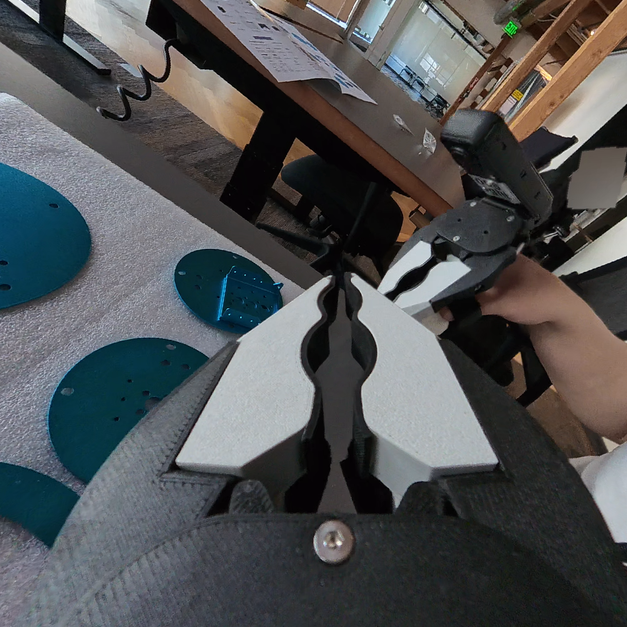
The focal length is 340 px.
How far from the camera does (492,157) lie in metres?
0.210

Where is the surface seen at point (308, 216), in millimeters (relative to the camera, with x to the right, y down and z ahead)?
(-8, -528, 1815)

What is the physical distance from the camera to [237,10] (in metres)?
0.532

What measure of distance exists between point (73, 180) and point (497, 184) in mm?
301

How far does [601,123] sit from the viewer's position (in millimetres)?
4333

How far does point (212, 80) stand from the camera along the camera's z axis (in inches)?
97.64

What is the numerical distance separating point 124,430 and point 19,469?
0.114 ft

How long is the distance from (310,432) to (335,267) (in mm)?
1359

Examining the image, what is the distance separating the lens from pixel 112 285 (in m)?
0.209

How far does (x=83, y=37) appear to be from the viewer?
1868 millimetres

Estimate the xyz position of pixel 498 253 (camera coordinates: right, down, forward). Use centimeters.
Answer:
(14.2, -4.5, 24.0)

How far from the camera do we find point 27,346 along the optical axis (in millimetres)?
168

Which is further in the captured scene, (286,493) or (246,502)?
(286,493)

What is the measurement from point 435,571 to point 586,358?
0.347 m

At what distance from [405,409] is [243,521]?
3.9 cm

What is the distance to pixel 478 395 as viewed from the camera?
7.5 cm

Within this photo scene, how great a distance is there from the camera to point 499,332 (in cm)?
111.5

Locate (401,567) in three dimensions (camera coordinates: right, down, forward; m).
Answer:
(0.013, 0.036, 0.047)

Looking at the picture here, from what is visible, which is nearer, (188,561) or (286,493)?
(188,561)

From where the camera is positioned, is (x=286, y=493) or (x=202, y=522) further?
(x=286, y=493)
